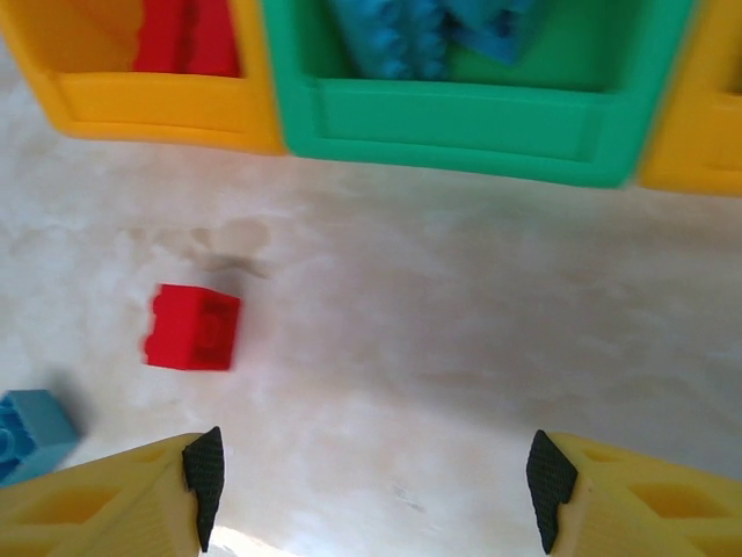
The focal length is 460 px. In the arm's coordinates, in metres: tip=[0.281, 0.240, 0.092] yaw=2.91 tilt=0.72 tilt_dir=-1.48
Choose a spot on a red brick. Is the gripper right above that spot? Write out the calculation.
Red brick: at (194, 326)
Spot straight below the gripper: (431, 425)
Gap right in the picture ≈ -0.081 m
Gap up in the picture ≈ 0.036 m
Picture right, in the arm's axes = (cos(yaw), sin(yaw)) = (cos(2.91), sin(2.91)) = (-0.973, 0.230)
Picture up, in the arm's axes = (-sin(yaw), cos(yaw)) = (-0.230, -0.973)
Move = gap right × picture right + gap up × picture up = -0.081 × (-0.973, 0.230) + 0.036 × (-0.230, -0.973) = (0.071, -0.054) m
New position = tip + move = (0.281, 0.240) + (0.071, -0.054) = (0.352, 0.186) m
Distance to move = √(0.071² + (-0.054)²) = 0.089 m
Lined up (within 0.02 m)? 0.089 ≥ 0.02, so no
